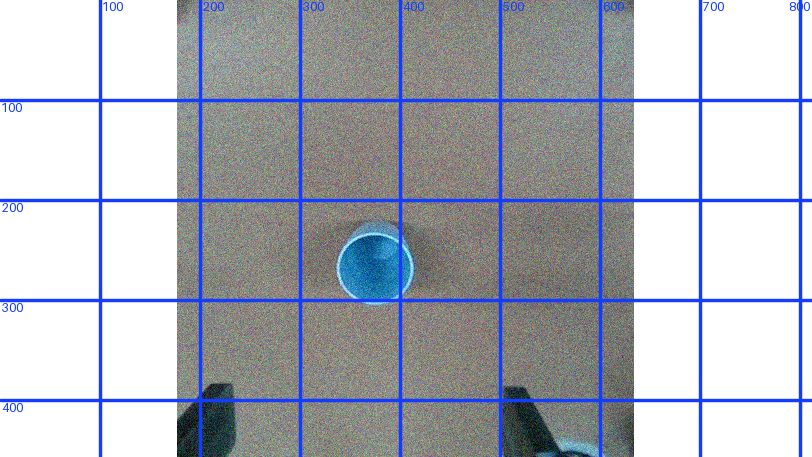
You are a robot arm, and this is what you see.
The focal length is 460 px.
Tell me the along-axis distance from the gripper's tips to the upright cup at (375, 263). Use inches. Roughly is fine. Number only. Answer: 16
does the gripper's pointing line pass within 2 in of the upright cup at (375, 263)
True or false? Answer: True.
